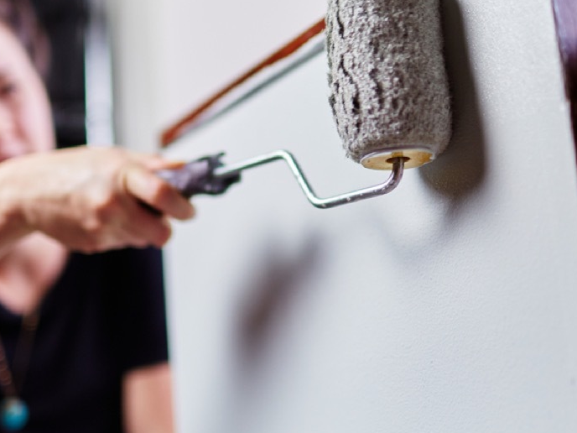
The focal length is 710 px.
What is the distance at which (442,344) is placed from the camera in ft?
1.06

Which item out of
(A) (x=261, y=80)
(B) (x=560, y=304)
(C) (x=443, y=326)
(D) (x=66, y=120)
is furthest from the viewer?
(D) (x=66, y=120)

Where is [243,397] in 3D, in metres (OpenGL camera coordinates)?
(-0.03, -0.13, -0.51)

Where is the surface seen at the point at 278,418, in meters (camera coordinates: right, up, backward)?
(-0.01, -0.13, -0.46)

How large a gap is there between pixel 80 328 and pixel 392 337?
73 cm

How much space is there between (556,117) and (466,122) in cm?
5

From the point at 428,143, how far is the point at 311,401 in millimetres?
194

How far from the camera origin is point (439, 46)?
31cm

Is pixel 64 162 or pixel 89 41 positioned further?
pixel 89 41

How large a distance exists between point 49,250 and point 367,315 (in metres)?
0.78

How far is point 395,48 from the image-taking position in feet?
0.95

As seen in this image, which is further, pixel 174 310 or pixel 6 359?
pixel 6 359

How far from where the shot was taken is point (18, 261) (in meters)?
1.02

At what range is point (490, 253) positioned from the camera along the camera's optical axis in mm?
298

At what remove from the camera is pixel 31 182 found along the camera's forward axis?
1.79 feet

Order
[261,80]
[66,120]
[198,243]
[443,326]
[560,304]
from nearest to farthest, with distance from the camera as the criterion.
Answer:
[560,304], [443,326], [261,80], [198,243], [66,120]

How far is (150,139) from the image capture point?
1.10m

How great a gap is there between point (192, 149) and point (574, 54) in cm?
38

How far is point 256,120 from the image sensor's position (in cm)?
48

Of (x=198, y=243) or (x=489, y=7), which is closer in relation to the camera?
(x=489, y=7)

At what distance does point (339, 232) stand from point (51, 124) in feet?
2.79

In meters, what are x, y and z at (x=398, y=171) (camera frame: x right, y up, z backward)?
(0.05, 0.02, -0.31)

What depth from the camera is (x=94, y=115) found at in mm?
1212
